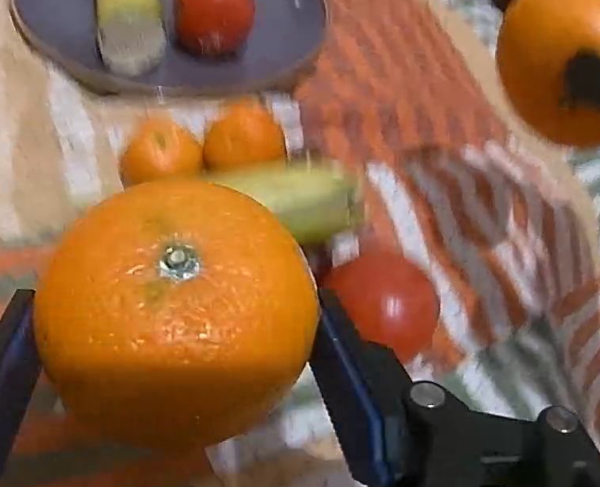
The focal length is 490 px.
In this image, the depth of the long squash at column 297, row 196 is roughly 18.3 centimetres.
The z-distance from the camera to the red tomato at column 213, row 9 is 22.9 centimetres.
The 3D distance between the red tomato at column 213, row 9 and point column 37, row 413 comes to 20.6 centimetres.
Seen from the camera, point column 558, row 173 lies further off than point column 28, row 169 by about 12.1 centimetres.
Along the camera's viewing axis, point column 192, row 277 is 9.1 centimetres out.
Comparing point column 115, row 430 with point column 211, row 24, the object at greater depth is point column 211, row 24.
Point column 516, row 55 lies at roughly 16.2 centimetres from the camera.
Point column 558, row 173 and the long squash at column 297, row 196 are 22.8 centimetres apart.
